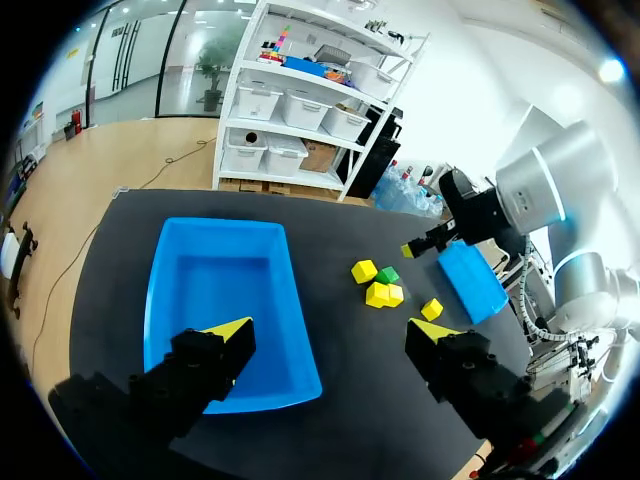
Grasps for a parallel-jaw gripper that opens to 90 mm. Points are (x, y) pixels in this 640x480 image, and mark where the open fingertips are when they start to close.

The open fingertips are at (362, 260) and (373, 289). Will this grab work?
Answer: No

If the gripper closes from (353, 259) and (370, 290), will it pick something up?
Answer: No

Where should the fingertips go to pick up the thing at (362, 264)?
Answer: [[356, 259], [376, 286]]

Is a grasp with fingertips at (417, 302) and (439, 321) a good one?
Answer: Yes

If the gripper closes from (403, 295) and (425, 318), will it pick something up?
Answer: No

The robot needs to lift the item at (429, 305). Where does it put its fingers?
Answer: [[421, 302], [436, 319]]

